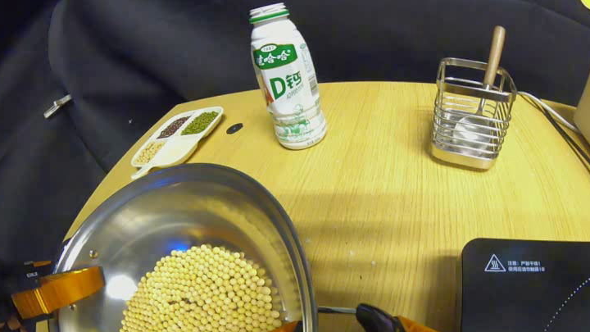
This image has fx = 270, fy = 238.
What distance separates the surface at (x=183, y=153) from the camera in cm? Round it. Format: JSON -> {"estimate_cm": 38}
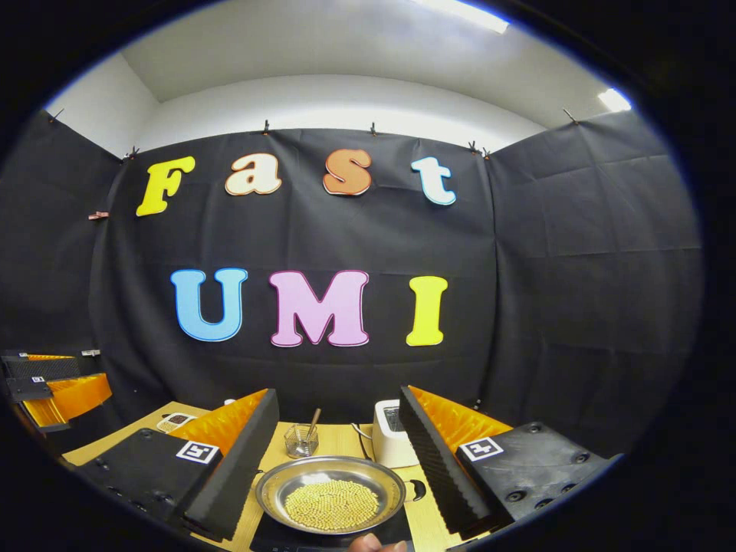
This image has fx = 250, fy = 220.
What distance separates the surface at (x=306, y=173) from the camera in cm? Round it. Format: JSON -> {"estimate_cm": 101}
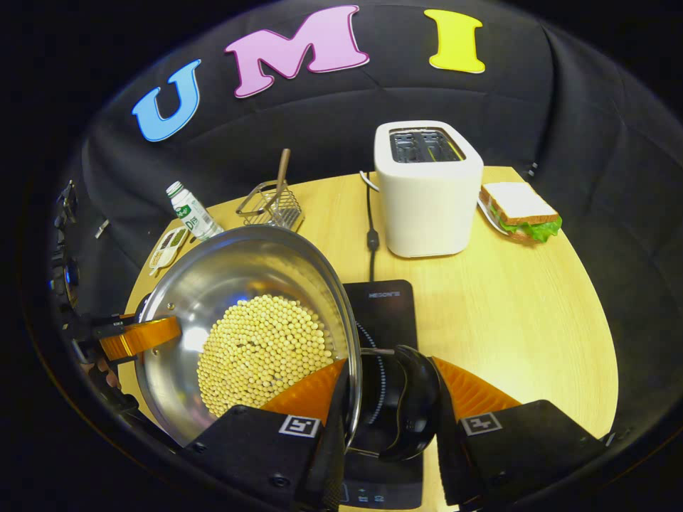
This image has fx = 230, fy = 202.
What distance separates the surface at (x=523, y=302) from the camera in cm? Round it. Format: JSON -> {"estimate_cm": 23}
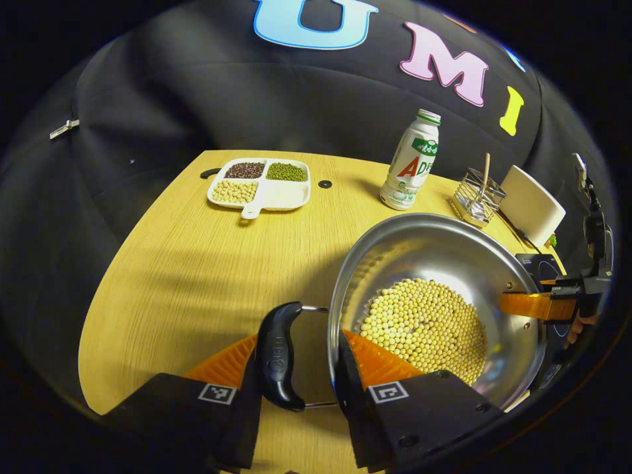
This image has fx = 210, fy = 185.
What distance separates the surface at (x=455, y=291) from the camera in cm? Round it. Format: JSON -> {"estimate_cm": 23}
